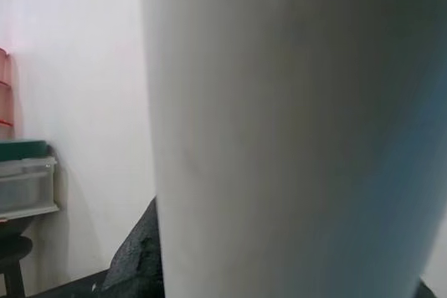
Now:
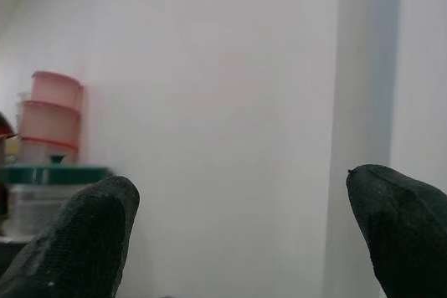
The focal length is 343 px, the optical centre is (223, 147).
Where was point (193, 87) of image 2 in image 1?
[123, 44]
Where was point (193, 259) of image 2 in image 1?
hidden
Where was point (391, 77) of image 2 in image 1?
hidden
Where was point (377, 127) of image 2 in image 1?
hidden
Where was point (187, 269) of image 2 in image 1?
hidden
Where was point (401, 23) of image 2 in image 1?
out of view
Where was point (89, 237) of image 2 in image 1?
on the gripper
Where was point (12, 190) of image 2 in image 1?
out of view
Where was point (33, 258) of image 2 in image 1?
on the gripper
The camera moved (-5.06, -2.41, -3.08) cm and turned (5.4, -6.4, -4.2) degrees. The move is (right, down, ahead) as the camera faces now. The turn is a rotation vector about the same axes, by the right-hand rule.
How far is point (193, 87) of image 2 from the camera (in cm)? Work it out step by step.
In image 1: (123, 44)
Lens distortion: small
Without the rotation = (123, 44) rotated by (-5.4, 6.4, 4.2) degrees = (171, 75)
Parallax in x = 171 - 193 = -22 px
Pixels from centre = 171 - 223 = -52 px
Depth = (focal length * move right - pixels from centre * move ahead) / parallax = (343 * (-5.06) - (-52) * (-3.08)) / (-22) = (-1735.58 - 160.16) / (-22) = -1895.74 / (-22) = 86.2 cm
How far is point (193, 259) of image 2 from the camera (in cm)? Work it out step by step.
In image 1: hidden, so can't triangulate
Depth by eye ~ 81.7 cm
